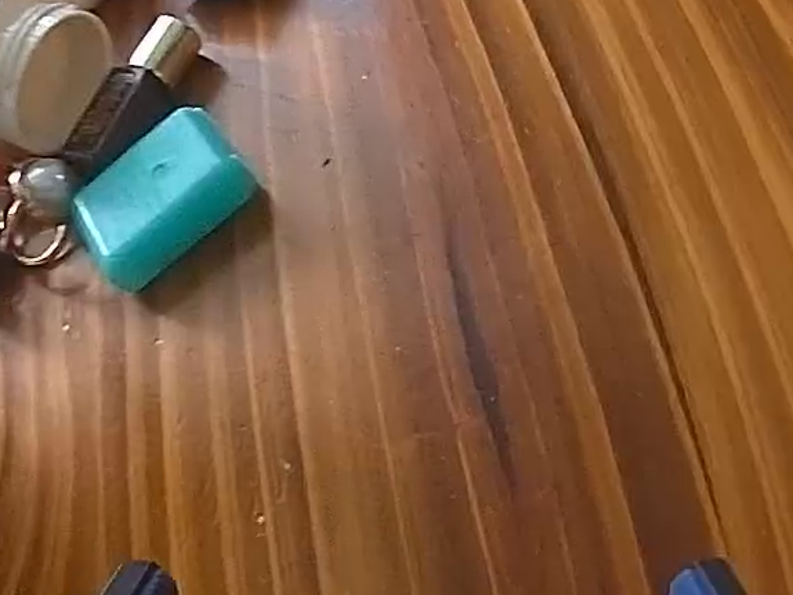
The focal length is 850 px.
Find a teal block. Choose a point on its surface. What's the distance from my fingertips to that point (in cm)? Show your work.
Where the fingertips would meet: at (428, 586), depth ≈ 12.9 cm
Teal block: at (180, 178), depth ≈ 22.8 cm
Ahead = object depth - fingertip depth = 22.8 - 12.9 = 9.9 cm
Right of the fingertips ≈ -6.8 cm
Down from the fingertips ≈ -8.5 cm
Total distance = √(ahead² + right² + down²) = √(9.9² + (-6.8)² + (-8.5)²) = 14.7 cm
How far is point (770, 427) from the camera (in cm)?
17.5
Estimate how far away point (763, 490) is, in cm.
17.0
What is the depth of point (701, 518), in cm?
17.2
